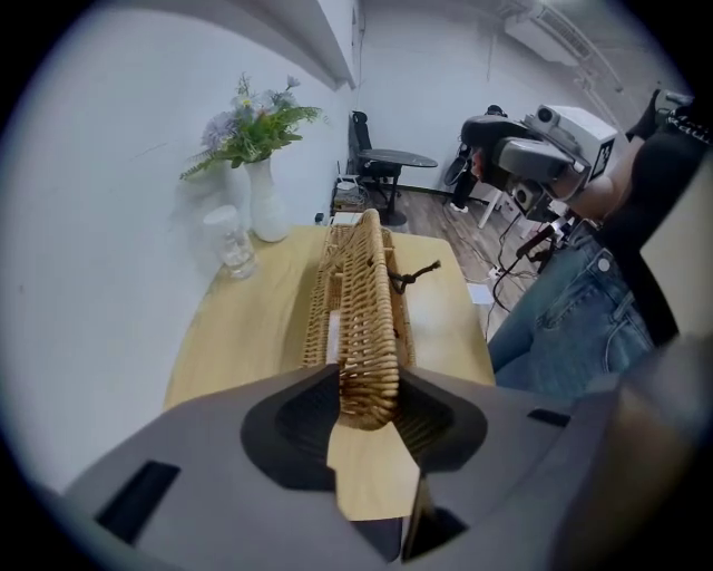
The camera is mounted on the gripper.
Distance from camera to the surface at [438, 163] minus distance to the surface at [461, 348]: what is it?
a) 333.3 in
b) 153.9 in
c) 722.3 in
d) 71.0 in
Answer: d)
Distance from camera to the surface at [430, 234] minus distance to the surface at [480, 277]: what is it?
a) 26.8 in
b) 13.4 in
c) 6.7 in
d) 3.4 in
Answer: b)
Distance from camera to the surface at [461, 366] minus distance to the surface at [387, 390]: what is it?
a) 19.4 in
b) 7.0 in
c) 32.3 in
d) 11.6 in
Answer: b)
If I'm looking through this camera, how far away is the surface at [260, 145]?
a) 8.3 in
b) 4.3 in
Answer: a)
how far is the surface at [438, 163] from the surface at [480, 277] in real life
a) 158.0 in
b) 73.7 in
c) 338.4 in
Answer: b)
